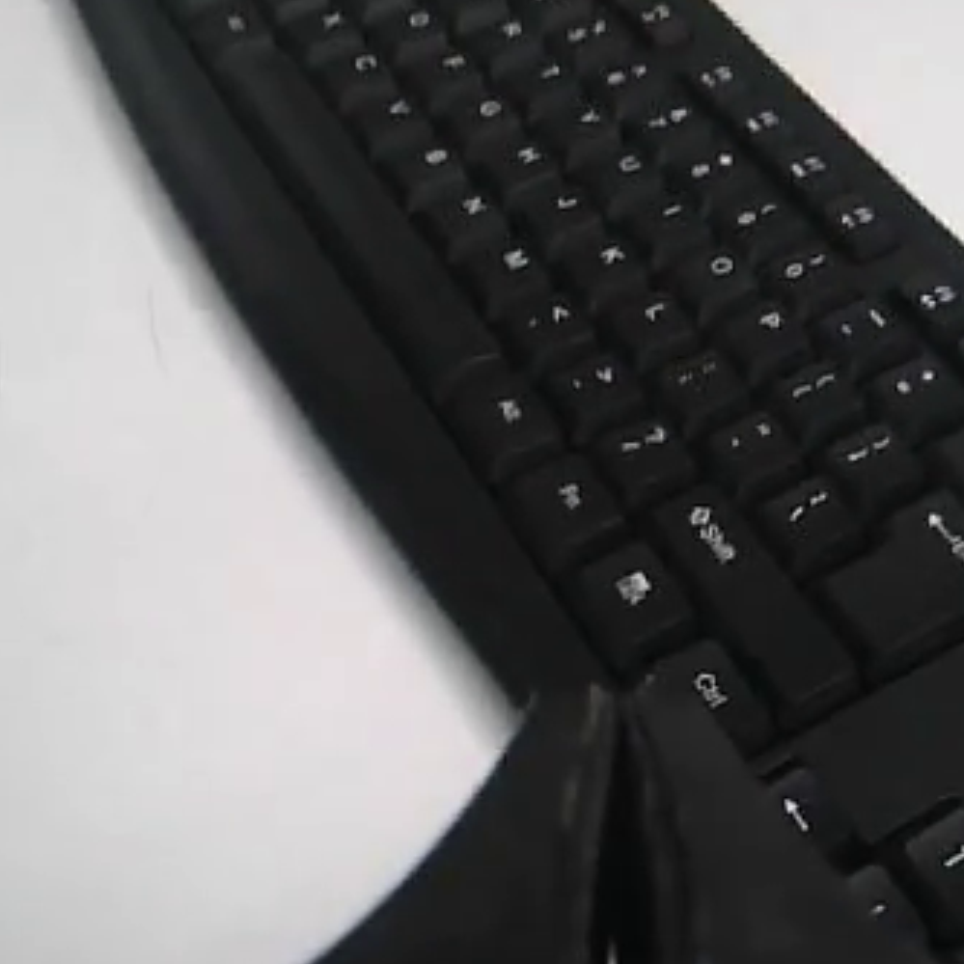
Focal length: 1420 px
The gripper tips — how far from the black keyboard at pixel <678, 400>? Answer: 17.4 centimeters
